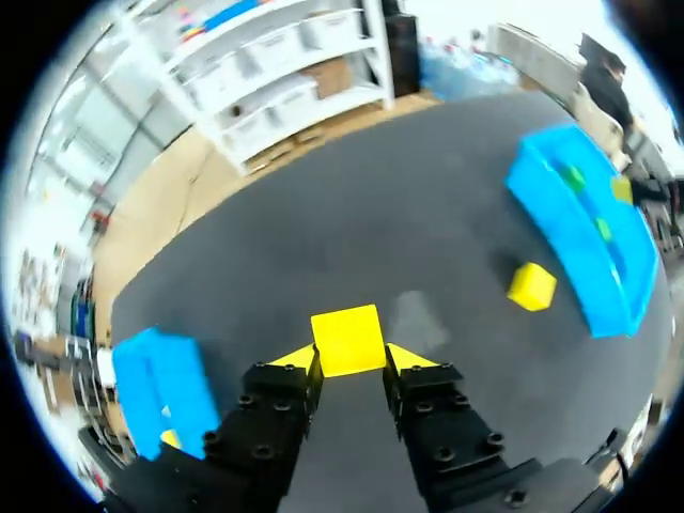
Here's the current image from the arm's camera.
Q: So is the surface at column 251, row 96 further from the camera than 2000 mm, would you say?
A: no
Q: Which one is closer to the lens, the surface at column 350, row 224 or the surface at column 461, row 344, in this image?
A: the surface at column 461, row 344
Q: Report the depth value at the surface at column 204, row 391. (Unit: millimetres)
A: 186 mm
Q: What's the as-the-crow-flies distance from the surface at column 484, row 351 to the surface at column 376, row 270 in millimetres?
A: 130 mm
